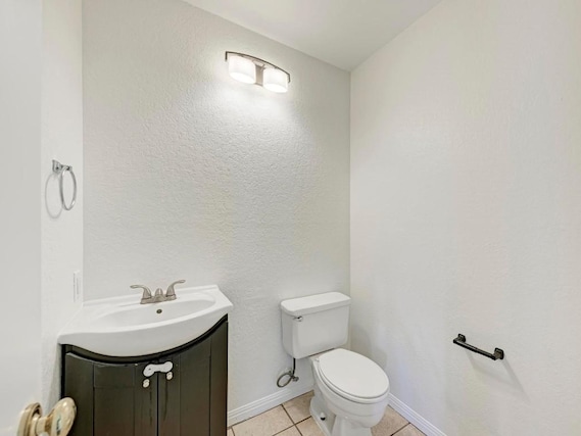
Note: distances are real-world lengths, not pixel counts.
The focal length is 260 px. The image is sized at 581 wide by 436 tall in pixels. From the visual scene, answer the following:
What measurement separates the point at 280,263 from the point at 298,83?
129 centimetres

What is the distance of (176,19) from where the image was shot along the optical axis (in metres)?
1.44

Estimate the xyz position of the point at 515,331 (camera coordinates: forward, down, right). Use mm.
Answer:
(1139, 511, 1013)

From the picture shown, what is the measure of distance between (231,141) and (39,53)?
1096mm

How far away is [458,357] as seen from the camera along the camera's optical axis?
4.42 feet

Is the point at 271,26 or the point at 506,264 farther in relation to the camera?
the point at 271,26

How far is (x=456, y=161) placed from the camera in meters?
1.36

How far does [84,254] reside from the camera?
124 centimetres

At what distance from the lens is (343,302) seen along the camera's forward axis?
5.85 ft

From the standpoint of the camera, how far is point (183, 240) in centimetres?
145

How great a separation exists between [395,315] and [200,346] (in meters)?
1.22

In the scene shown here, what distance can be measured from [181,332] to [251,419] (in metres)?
0.99

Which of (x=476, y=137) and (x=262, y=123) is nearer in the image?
(x=476, y=137)

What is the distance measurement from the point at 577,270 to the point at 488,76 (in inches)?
37.0

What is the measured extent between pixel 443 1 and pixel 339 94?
80 centimetres

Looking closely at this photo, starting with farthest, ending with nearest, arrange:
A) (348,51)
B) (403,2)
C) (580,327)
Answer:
(348,51) > (403,2) > (580,327)

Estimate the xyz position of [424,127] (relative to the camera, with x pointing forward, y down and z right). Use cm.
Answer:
(152, -54, 80)

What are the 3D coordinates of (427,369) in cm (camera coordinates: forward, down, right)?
(150, 89, 81)

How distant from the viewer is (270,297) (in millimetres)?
1705

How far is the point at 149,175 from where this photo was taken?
4.48 ft

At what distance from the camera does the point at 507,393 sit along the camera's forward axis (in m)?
1.16

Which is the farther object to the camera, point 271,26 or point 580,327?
point 271,26

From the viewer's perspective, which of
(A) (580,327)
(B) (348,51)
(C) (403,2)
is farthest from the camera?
(B) (348,51)
